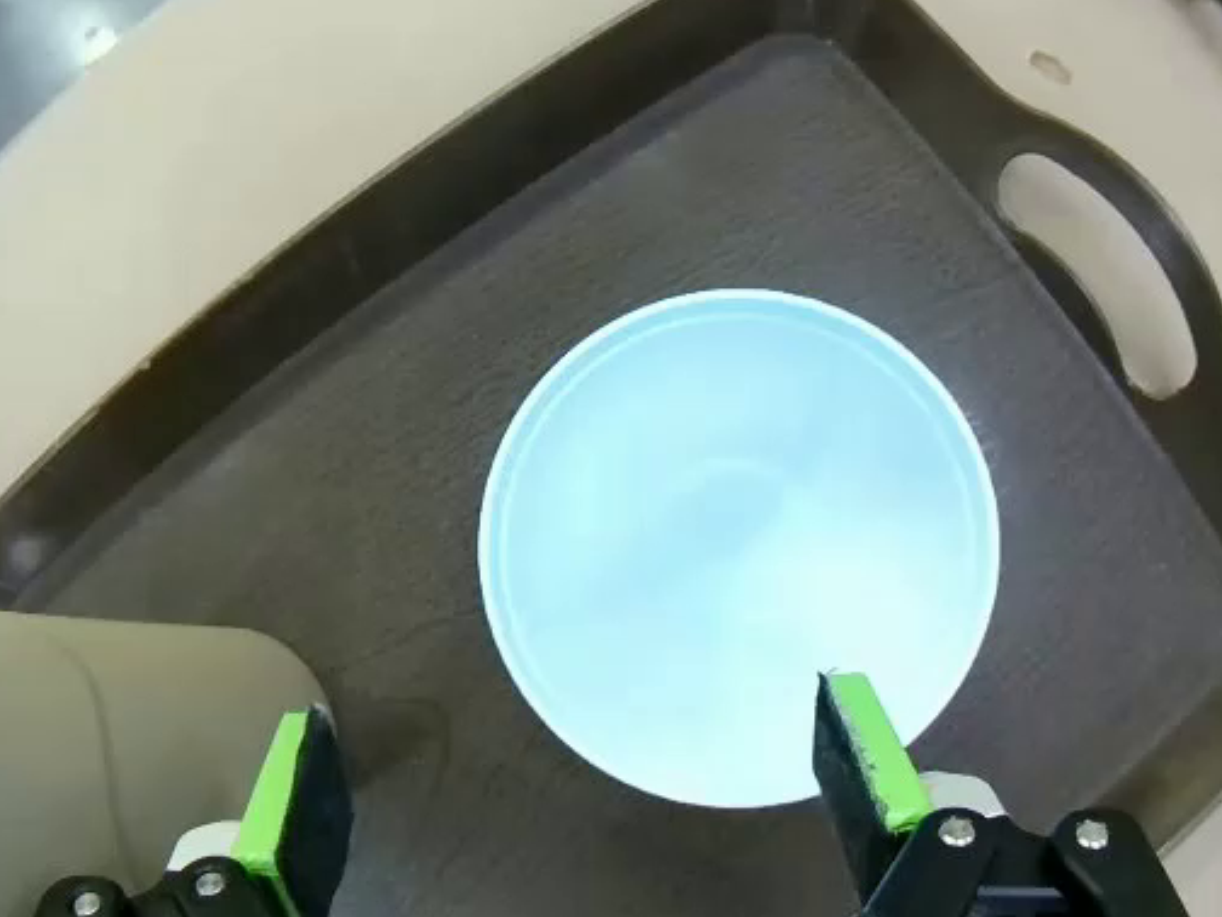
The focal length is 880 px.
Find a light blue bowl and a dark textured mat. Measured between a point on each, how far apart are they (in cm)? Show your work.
Light blue bowl: pixel (740, 547), depth ~ 19.6 cm
Dark textured mat: pixel (330, 442), depth ~ 25.3 cm
Gap in the image plane ~ 11.8 cm
Depth gap = 25.3 - 19.6 = 5.7 cm
Straight-line distance = sqrt(gap in the image plane**2 + depth gap**2) = sqrt(11.8**2 + 5.7**2) = 13.1 cm
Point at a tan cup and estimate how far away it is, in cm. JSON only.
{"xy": [61, 733], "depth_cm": 12.0}
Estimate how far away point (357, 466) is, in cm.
25.2
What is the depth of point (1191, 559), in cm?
23.3
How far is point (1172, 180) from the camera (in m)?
0.256
